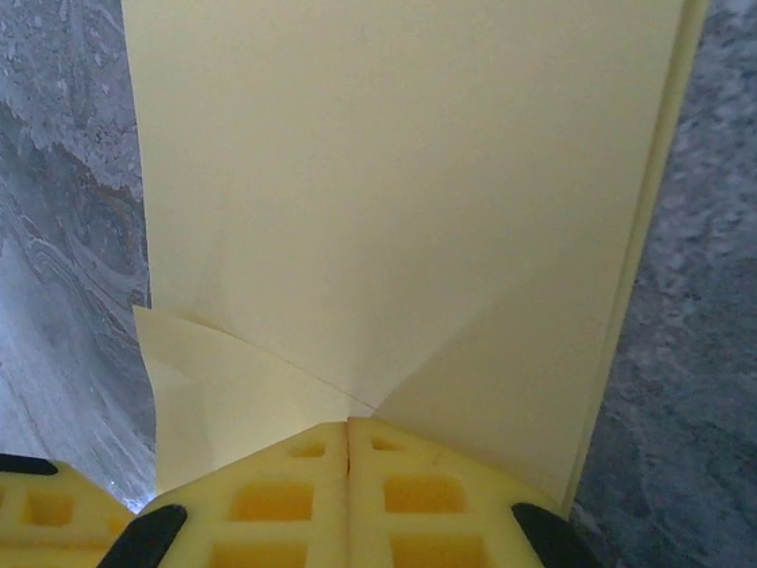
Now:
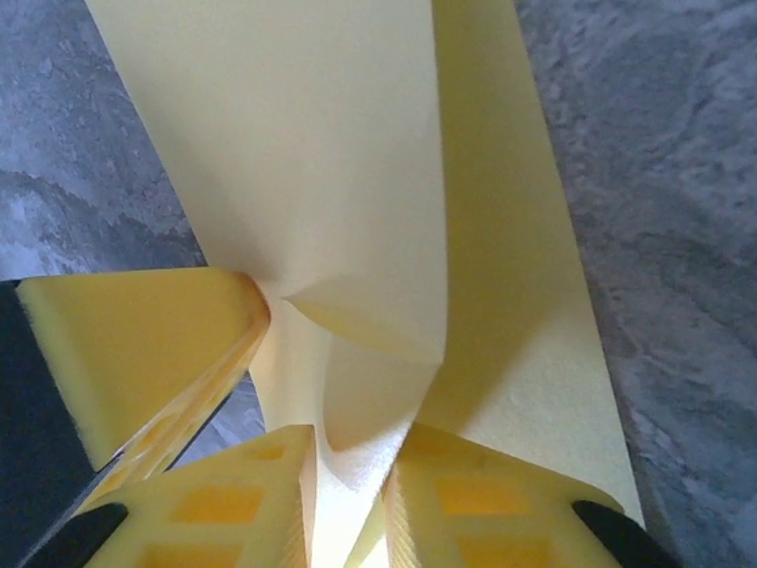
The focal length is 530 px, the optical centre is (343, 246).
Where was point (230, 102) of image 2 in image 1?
[265, 95]
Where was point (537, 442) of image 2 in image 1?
moved
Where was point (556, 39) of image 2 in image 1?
[703, 216]
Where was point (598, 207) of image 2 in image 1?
[671, 381]
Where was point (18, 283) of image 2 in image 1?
moved
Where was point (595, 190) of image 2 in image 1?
[676, 365]
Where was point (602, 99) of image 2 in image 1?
[726, 291]
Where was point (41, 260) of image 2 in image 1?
out of view
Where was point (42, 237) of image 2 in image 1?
out of view
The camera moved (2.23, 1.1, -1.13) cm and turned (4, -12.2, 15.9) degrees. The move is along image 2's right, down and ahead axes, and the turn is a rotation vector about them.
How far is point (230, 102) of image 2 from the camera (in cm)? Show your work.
In image 1: (265, 95)
Lens distortion: small
Corrected for the turn = (265, 95) rotated by (-4, 12.2, -15.9) degrees = (345, 147)
Disparity in x = 345 - 230 = 115 px
Pixels from centre = 345 - 343 = 2 px
Depth = (focal length * move right - pixels from centre * move ahead) / disparity = (530 * 2.23 - 2 * (-1.13)) / 115 = (1181.9 - (-2.26)) / 115 = 1184.16 / 115 = 10.3 cm
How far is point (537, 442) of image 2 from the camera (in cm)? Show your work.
In image 1: it moved, so can't triangulate
Depth by eye ≈ 7.8 cm
